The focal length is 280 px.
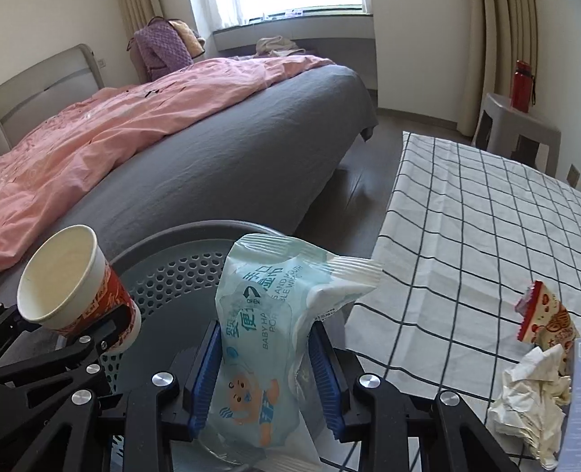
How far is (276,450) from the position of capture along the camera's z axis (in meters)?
0.087

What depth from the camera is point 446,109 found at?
60.00 inches

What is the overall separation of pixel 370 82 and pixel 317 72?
1.470 metres

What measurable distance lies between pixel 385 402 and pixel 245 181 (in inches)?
16.94

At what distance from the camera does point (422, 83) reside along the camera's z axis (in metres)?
1.488

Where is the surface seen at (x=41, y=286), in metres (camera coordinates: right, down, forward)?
(-0.170, 0.031, 0.129)

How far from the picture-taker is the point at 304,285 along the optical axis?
10.7cm

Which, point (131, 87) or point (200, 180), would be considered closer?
point (200, 180)

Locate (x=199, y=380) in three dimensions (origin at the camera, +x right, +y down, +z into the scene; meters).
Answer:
(-0.028, 0.045, 0.074)

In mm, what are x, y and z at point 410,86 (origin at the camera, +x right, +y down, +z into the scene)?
(827, -1019, 1546)

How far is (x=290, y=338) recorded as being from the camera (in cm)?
9.5

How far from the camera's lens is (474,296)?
0.206 m

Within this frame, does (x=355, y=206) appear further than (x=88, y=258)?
Yes

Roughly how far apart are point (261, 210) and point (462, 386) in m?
0.428

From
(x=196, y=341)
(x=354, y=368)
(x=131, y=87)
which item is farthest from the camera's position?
(x=131, y=87)

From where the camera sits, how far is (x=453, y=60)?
4.129 feet

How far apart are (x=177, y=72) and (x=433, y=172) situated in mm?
1200

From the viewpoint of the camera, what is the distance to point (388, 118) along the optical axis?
1.774 m

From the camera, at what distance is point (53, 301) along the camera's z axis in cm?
13.1

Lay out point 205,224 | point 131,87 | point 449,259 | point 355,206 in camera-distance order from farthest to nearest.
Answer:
1. point 131,87
2. point 355,206
3. point 205,224
4. point 449,259

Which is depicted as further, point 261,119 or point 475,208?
point 261,119

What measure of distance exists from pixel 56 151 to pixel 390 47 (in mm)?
1868

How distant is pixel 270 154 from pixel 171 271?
0.301m
